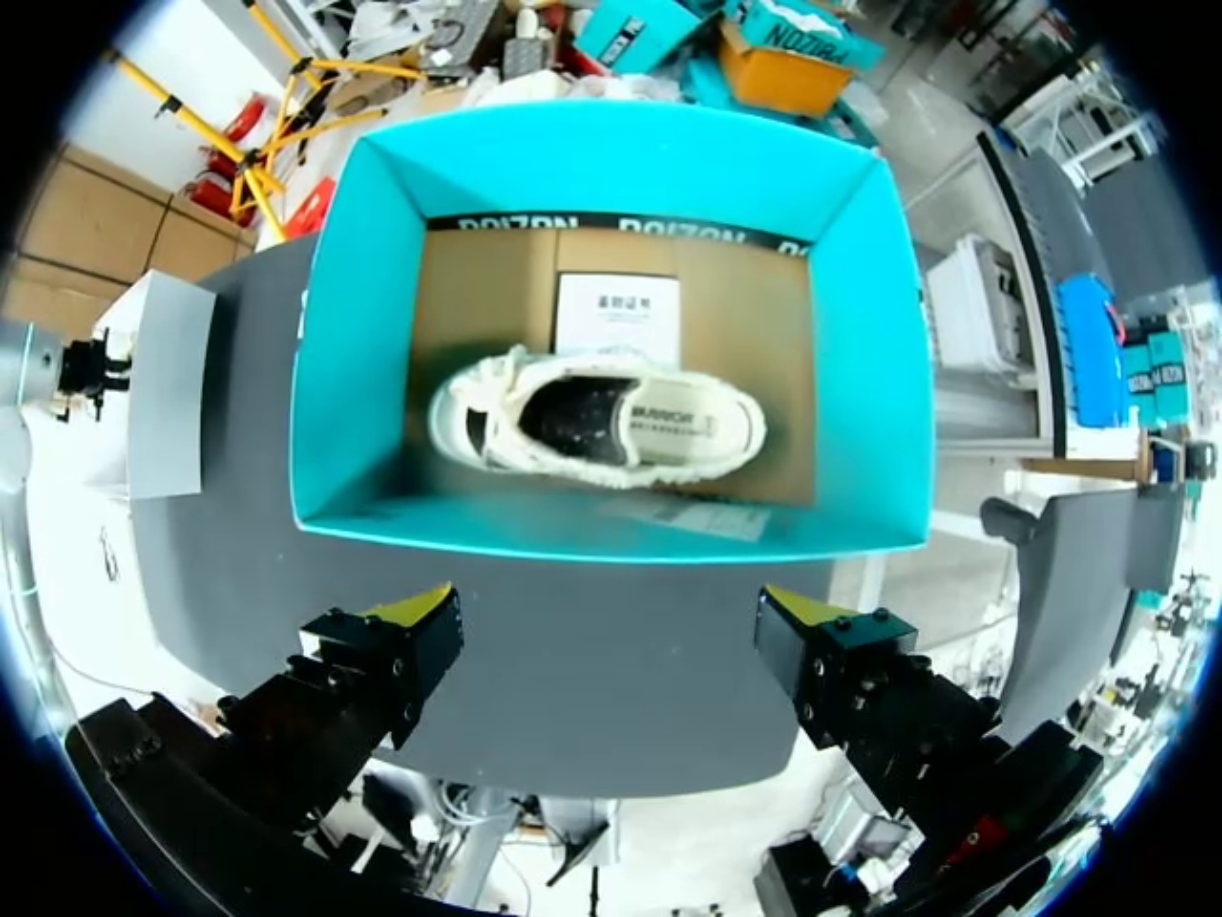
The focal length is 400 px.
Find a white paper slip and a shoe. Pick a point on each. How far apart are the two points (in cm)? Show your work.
White paper slip: pixel (604, 310), depth ≈ 34.6 cm
Shoe: pixel (608, 419), depth ≈ 25.7 cm
Gap in the image plane ≈ 10.6 cm
Depth gap = 34.6 - 25.7 = 8.9 cm
Total distance = sqrt(gap in the image plane^2 + depth gap^2) = sqrt(10.6^2 + 8.9^2) = 13.8 cm
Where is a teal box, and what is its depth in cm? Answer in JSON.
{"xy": [426, 170], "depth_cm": 24.8}
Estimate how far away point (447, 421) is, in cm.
28.7
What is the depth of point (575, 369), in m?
0.262
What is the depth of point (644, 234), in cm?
34.0
